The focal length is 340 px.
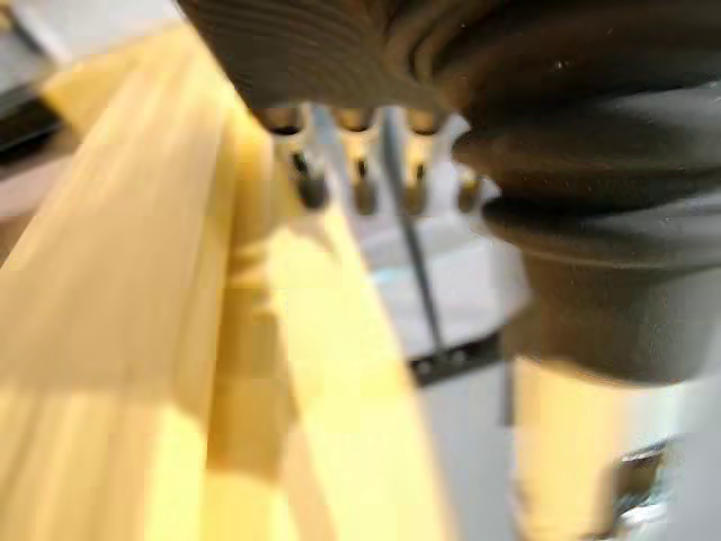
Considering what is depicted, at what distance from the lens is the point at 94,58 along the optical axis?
0.152 meters

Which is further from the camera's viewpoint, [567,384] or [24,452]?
[567,384]

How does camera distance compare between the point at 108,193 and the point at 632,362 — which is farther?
the point at 108,193

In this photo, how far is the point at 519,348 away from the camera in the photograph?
8.1 cm

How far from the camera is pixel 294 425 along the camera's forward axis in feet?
0.205

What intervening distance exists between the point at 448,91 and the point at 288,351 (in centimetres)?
6.0

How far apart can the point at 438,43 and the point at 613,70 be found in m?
0.029

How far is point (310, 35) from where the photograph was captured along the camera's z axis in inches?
2.61

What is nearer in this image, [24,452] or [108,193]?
[24,452]

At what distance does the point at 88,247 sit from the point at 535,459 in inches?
4.34

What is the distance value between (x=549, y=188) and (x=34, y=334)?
0.334 feet

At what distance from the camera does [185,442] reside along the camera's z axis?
5.3 cm

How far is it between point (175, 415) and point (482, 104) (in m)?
0.075

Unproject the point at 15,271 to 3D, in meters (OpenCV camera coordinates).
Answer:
(-0.082, -0.002, 0.076)

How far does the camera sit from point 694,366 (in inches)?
2.39

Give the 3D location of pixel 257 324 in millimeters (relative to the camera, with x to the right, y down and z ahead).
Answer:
(-23, 9, 66)

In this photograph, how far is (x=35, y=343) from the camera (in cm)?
6.5

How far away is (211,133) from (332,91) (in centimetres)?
4.1

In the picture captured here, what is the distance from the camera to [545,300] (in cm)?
6.9

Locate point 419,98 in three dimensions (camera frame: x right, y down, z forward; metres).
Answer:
(0.012, -0.046, 0.087)

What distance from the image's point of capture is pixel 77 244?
0.254 feet
